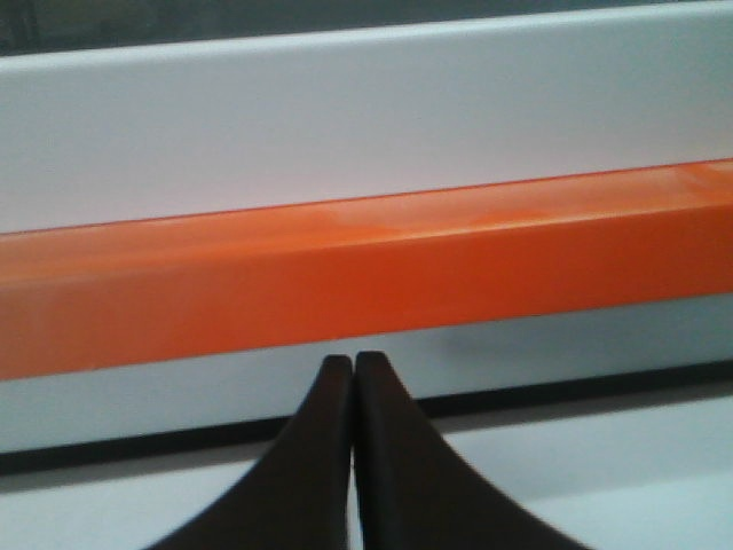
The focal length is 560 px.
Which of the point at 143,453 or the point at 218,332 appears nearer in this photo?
the point at 218,332

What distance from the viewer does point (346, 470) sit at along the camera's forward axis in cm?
7.7

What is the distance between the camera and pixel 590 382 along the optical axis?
17.6 cm

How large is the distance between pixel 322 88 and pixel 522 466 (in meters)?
0.113

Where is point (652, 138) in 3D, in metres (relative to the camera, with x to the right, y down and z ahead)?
(0.072, -0.027, 0.135)

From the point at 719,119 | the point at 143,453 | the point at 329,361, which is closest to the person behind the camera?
the point at 329,361

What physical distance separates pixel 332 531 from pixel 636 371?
0.473 feet

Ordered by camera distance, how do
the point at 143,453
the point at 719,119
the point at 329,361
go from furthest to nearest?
the point at 143,453 → the point at 719,119 → the point at 329,361

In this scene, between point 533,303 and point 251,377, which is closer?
point 533,303

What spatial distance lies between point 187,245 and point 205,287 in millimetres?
10

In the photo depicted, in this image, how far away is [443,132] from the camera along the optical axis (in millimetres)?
129

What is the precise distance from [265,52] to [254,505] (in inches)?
3.43

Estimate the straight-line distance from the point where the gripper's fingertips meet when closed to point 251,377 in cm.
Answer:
4.5

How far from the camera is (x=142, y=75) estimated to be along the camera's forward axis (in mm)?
116

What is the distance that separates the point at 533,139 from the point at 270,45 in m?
0.063

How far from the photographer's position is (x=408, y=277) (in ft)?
0.393

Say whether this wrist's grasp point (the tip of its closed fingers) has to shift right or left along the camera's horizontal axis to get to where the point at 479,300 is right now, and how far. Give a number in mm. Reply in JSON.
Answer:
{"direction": "right", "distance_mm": 28}

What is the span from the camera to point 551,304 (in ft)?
0.411

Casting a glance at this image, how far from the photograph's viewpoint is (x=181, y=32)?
0.140 m

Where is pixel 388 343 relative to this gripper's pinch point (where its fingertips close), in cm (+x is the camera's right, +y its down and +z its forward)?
(1.0, -0.4, 3.5)

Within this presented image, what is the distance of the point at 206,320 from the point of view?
118 millimetres

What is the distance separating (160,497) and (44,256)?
0.233 feet

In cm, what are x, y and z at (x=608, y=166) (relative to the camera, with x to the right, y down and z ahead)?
(6.2, -2.0, 13.7)

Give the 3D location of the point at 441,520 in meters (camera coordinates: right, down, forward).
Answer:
(0.010, 0.030, 0.062)

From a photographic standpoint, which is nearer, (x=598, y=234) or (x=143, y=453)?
(x=598, y=234)

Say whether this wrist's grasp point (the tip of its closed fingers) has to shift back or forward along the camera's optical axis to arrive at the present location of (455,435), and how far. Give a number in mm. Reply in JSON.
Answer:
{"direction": "forward", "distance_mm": 39}

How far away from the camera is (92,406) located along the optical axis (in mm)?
152
